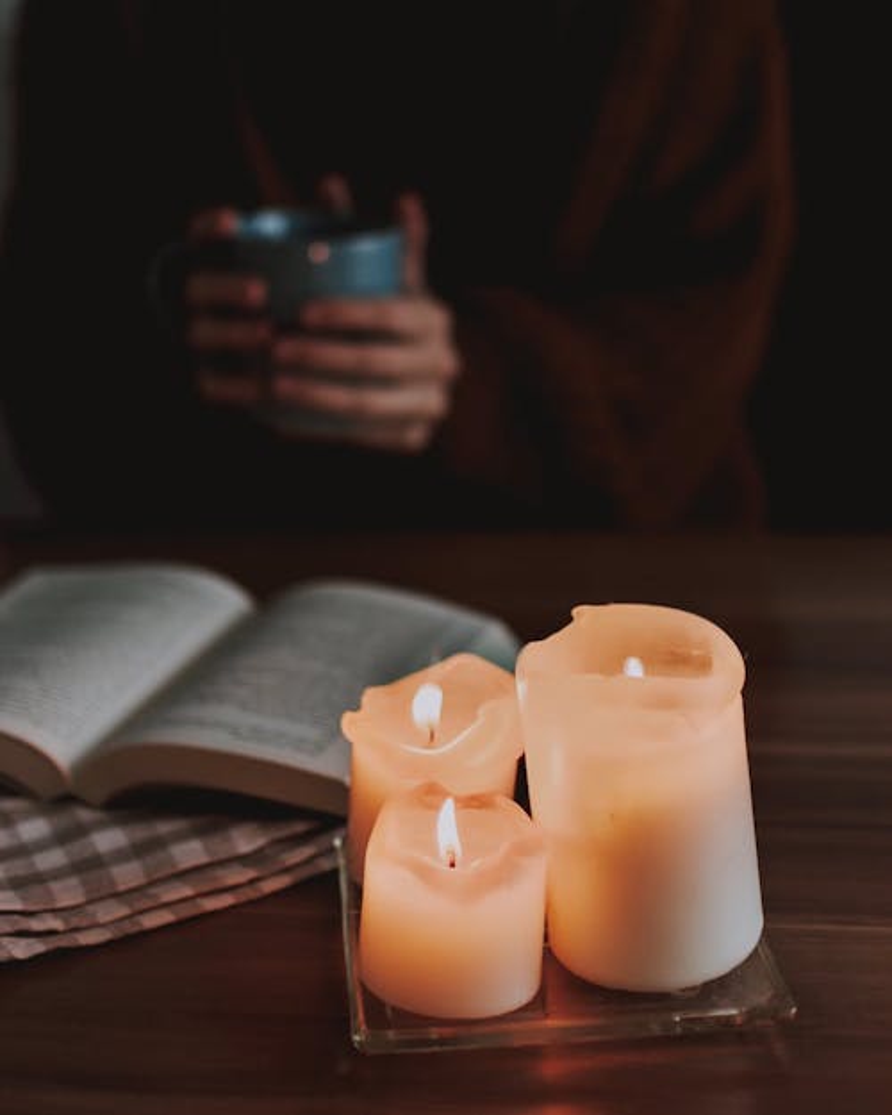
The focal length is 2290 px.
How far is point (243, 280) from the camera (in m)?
1.159
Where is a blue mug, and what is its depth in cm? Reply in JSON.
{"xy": [291, 259], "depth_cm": 114.2}
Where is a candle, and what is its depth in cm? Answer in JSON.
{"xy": [643, 794], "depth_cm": 72.4}
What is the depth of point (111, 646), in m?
0.996
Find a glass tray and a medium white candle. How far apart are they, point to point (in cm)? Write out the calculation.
Glass tray: pixel (562, 1003), depth ≈ 74.6 cm
Medium white candle: pixel (454, 905), depth ≈ 72.5 cm
Difference across the image ≈ 5.0 cm
Depth difference = 74.6 − 72.5 = 2.1 cm
Distance = √(difference across the image² + depth difference²) = √(5.0² + 2.1²) = 5.4 cm
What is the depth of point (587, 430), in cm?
149.3
